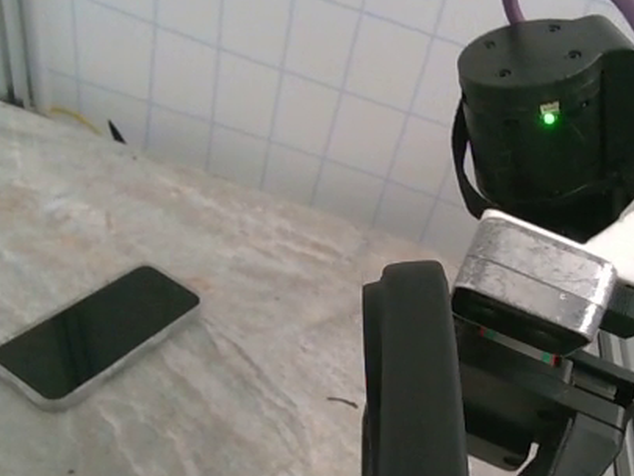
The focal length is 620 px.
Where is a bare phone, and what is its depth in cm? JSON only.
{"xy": [72, 349], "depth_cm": 44.8}
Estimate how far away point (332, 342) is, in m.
0.549
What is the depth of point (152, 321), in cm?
48.8
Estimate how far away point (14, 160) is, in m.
0.603
